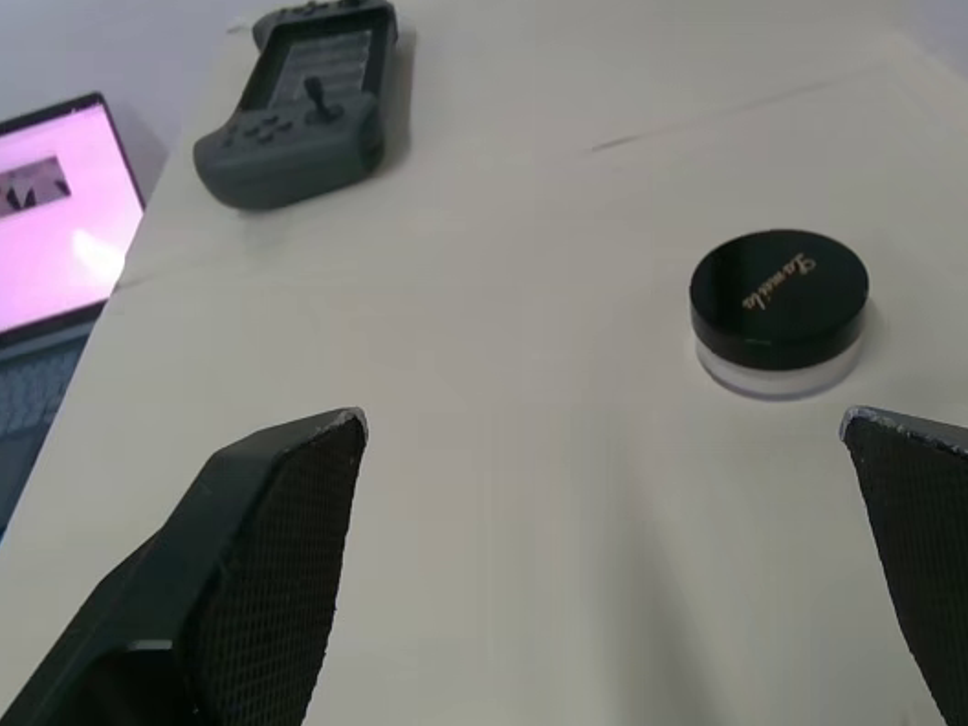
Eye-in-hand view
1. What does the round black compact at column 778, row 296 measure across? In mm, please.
49 millimetres
